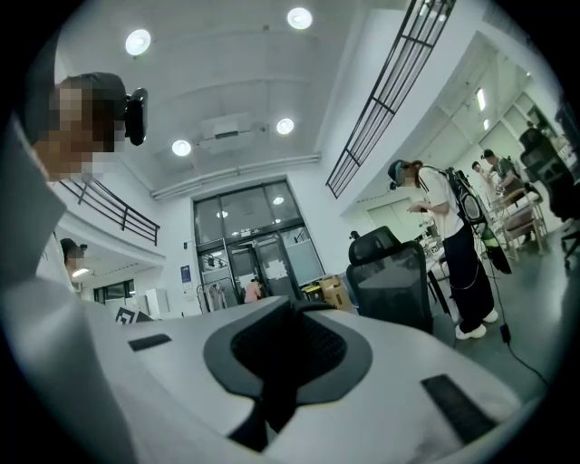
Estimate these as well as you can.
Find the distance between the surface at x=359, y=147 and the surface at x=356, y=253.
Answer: 329.1cm
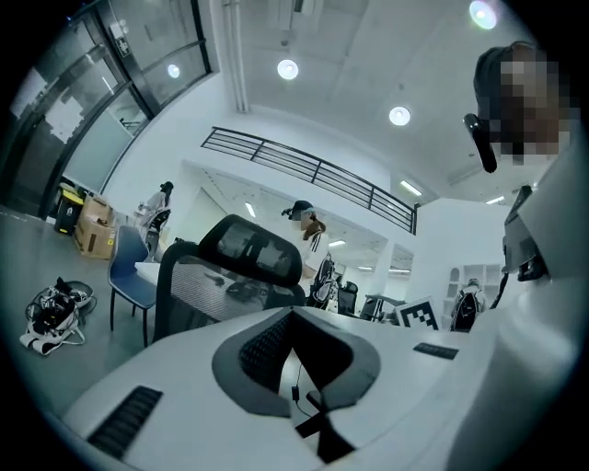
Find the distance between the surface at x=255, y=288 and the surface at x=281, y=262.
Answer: 13.3cm
